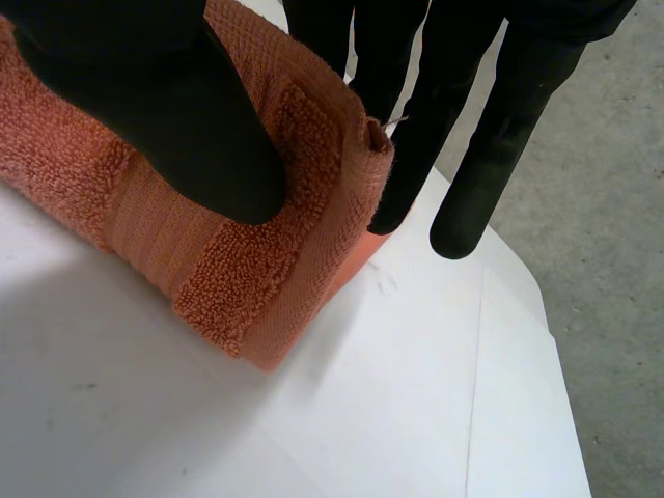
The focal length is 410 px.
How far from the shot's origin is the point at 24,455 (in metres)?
0.106

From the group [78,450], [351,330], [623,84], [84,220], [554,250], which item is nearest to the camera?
[78,450]

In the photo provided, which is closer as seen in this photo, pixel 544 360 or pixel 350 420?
pixel 350 420

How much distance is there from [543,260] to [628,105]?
0.236 metres

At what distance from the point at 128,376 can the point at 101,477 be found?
31 mm

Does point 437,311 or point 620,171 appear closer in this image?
point 437,311

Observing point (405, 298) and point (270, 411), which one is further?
point (405, 298)

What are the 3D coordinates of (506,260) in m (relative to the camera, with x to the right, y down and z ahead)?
(0.246, 0.021, 0.562)

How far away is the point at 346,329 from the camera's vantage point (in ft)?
0.742

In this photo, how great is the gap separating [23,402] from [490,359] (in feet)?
0.995

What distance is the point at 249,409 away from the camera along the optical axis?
157 mm

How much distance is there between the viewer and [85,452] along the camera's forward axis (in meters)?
0.115

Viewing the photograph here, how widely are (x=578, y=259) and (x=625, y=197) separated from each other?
4.18 inches

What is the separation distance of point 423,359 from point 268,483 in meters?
0.141

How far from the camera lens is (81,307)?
0.139 m

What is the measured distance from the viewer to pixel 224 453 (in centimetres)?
14.1

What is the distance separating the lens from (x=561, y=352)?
0.667 m

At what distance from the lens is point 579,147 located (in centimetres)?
55.3

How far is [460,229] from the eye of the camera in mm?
125

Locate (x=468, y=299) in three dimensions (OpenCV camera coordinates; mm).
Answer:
(127, 49, 369)

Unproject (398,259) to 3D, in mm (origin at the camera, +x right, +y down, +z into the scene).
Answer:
(56, 11, 324)

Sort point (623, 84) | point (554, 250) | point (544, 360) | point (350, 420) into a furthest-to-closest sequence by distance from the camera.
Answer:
1. point (554, 250)
2. point (623, 84)
3. point (544, 360)
4. point (350, 420)

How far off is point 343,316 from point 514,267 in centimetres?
42.0
